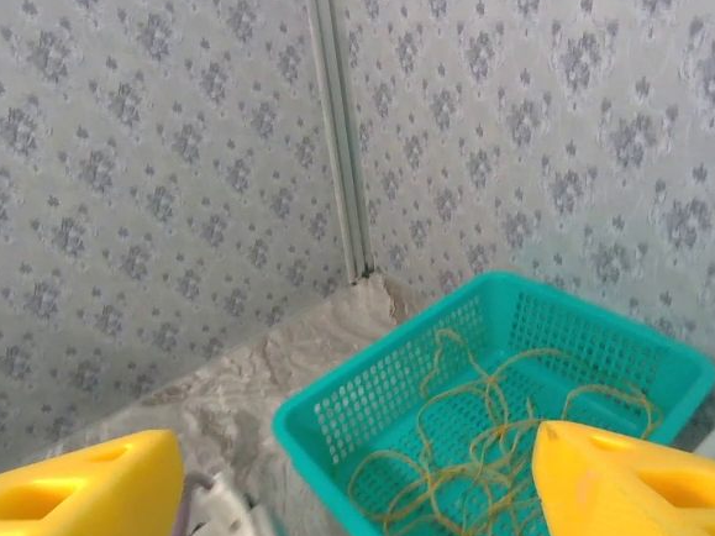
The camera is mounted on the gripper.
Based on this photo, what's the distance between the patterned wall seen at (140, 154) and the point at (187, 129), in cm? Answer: 6.8 cm
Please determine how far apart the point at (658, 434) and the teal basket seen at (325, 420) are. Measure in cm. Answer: 29.3 cm
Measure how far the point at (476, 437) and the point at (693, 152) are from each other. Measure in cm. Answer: 33.9 cm
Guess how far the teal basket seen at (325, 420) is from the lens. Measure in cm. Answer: 48.8 cm
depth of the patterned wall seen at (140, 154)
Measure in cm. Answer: 59.6 cm
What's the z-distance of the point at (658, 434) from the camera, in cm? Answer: 38.9 cm
